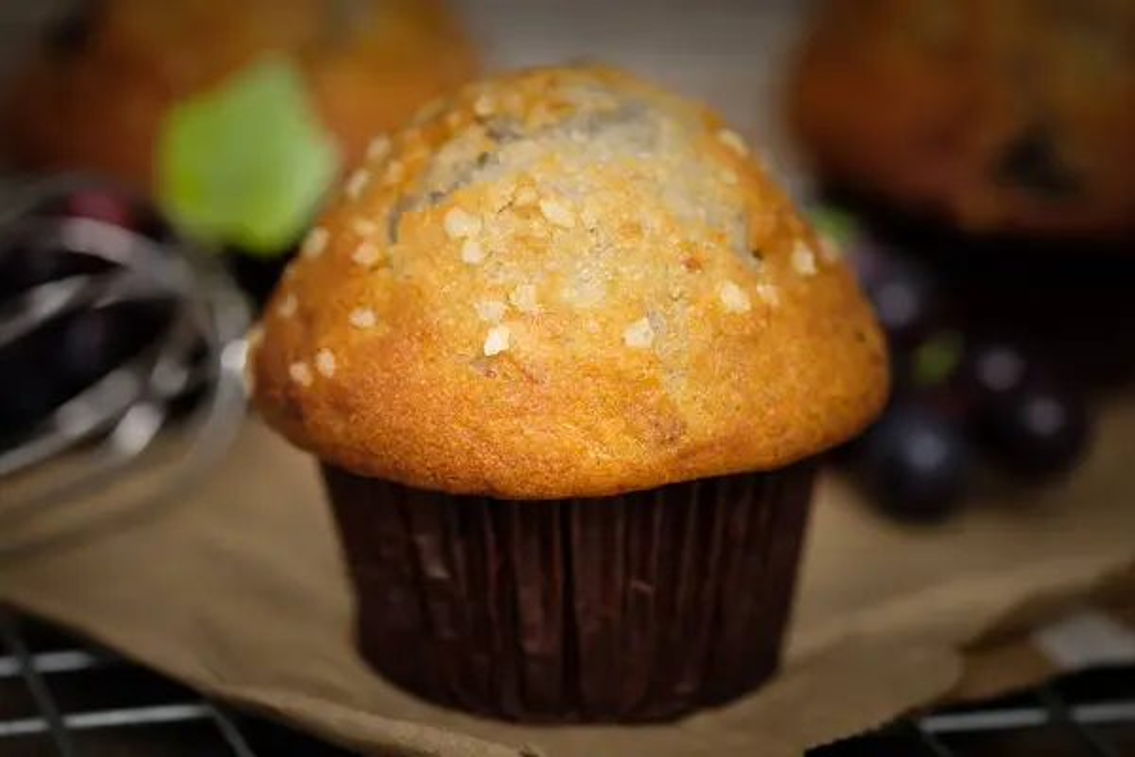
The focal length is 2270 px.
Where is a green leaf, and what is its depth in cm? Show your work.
Position in the image: (246, 159)
Edge pixels: (203, 237), (296, 69)
Size in the image = sqrt((296 - 203)^2 + (237 - 69)^2) = 192 px
Physical size ≈ 2.9 cm
Depth = focal length * physical size / size in the image = 2270 * 2.9 / 192 = 34.3 cm
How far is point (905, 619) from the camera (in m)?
0.296
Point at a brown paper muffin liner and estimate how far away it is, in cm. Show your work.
Position in the image: (574, 595)
Edge pixels: (358, 595), (789, 591)
Size in the image = sqrt((789 - 358)^2 + (595 - 591)^2) = 431 px
Physical size ≈ 5.1 cm
Depth = focal length * physical size / size in the image = 2270 * 5.1 / 431 = 26.9 cm
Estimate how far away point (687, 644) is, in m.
0.272
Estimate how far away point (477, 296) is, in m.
0.254
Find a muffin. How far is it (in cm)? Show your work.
Position in the image: (566, 396)
Edge pixels: (538, 72), (600, 720)
Size in the image = sqrt((600 - 538)^2 + (720 - 72)^2) = 651 px
Physical size ≈ 7.5 cm
Depth = focal length * physical size / size in the image = 2270 * 7.5 / 651 = 26.2 cm
